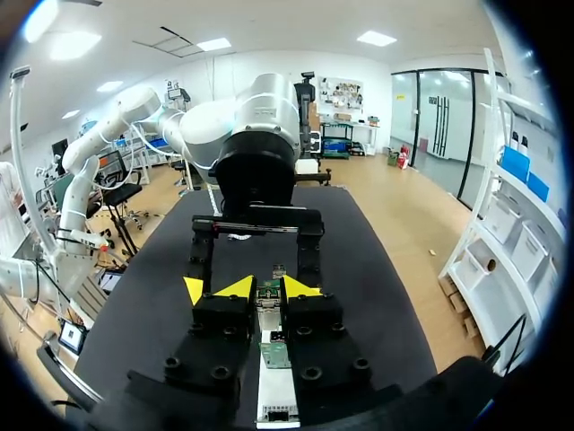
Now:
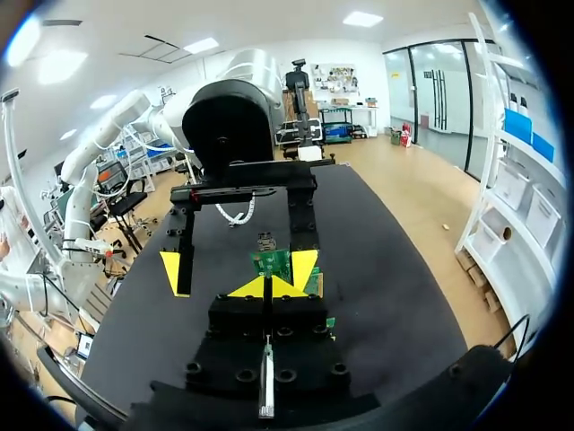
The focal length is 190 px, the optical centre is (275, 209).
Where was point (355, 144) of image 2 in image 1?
[352, 160]
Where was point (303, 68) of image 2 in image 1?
[311, 81]
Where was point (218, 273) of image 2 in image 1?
[216, 282]
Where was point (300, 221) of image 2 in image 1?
[308, 262]
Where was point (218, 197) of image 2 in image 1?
[236, 230]
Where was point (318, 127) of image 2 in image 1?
[318, 140]
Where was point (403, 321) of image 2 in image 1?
[380, 340]
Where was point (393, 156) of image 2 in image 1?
[388, 177]
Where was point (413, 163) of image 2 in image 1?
[407, 187]
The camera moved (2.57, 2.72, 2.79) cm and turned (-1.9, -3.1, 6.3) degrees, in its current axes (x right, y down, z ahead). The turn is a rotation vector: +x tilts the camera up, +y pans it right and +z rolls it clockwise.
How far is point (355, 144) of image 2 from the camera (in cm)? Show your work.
Same point in image 1: (352, 160)
Lens distortion: too large to triangulate
Estimated depth: about 330.9 cm
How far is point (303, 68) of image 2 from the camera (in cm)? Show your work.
Same point in image 1: (311, 81)
Lens distortion: too large to triangulate
Estimated depth: about 296.8 cm
